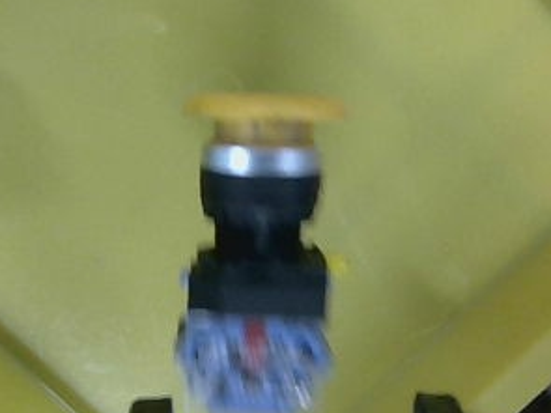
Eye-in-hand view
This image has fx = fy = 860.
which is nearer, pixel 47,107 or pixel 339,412 pixel 47,107
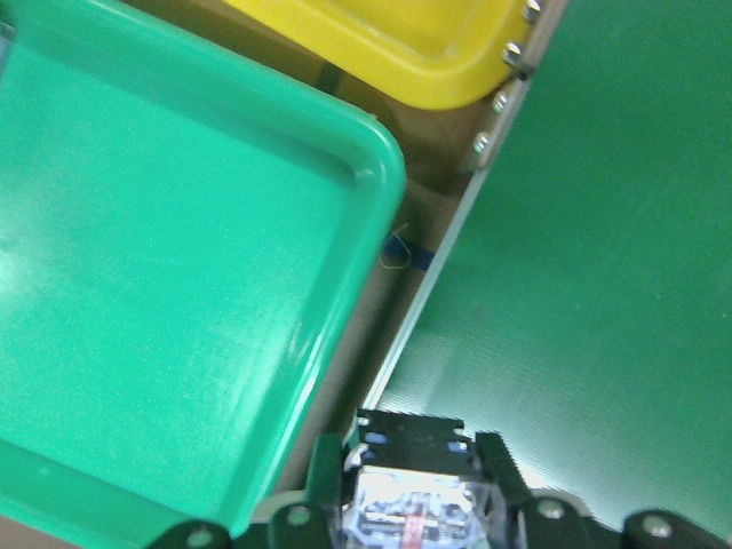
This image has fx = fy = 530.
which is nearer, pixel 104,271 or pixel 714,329 pixel 714,329
